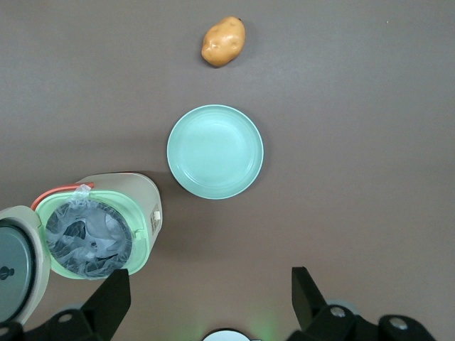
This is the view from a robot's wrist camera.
trash bin position in the image: (99, 227)
